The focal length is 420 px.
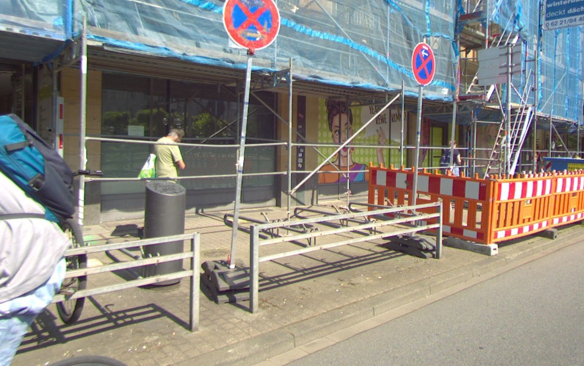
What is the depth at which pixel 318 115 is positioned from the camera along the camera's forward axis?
35.0 feet

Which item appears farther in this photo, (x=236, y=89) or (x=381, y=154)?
(x=381, y=154)

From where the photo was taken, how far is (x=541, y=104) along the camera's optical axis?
14.5 metres

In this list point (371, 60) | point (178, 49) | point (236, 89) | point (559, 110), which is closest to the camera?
point (178, 49)

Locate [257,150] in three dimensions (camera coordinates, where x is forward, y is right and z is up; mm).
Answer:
(9485, -800, 703)

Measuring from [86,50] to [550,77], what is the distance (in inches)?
606

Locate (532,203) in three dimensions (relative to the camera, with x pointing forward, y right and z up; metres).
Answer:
(6.85, 3.86, -0.32)

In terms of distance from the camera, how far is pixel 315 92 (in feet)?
31.7

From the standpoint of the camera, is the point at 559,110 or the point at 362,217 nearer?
the point at 362,217

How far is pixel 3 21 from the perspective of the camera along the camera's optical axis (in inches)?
173

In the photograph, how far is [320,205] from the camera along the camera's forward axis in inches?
397

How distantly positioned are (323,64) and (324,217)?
294cm

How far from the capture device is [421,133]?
1180 centimetres

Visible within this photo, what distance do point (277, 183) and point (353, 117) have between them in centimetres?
314

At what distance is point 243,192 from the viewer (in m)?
9.24

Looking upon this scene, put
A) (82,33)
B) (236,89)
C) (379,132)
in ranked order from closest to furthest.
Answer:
(82,33), (236,89), (379,132)

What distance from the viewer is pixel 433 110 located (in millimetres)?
11496

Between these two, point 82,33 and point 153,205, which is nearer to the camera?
point 153,205

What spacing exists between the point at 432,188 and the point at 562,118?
485 inches

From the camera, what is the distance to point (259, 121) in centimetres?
952

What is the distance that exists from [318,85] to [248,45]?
4547mm

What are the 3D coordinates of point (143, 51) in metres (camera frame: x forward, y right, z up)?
(5.41, -1.97, 1.67)

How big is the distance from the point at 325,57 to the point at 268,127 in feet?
8.37
